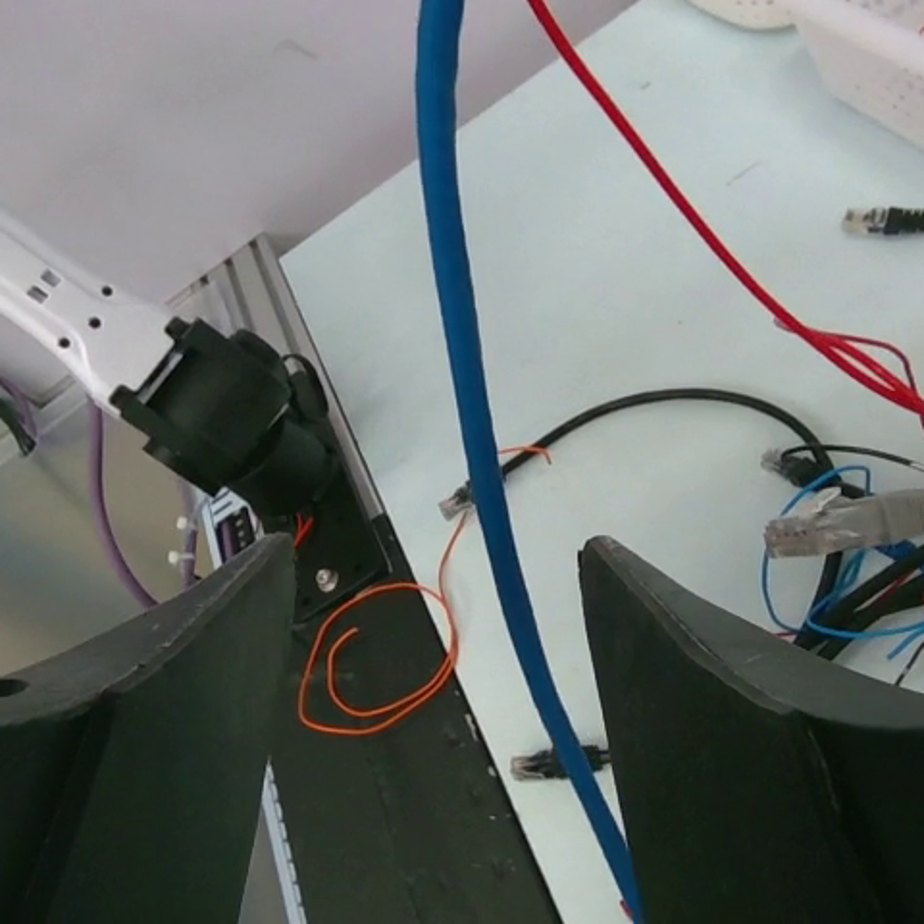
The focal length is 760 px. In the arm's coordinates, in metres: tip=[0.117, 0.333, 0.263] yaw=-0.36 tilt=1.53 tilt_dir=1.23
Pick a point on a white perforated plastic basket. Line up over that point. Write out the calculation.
White perforated plastic basket: pixel (867, 43)
Going straight down, the gripper lands at: (688, 801)
Error right in the picture ≈ 0.169 m
Error up in the picture ≈ 0.303 m
Picture right, in the arm's axes = (cos(yaw), sin(yaw)) = (cos(-0.36), sin(-0.36)) = (0.936, -0.352)
Picture up, in the arm's axes = (-sin(yaw), cos(yaw)) = (0.352, 0.936)
Move = error right · picture right + error up · picture up = 0.169 · (0.936, -0.352) + 0.303 · (0.352, 0.936) = (0.265, 0.224) m
Target = tip + move = (0.117, 0.333) + (0.265, 0.224) = (0.382, 0.557) m
Distance to move = √(0.265² + 0.224²) = 0.347 m
Lined up before moving (within 0.02 m)? 0.347 ≥ 0.02, so no
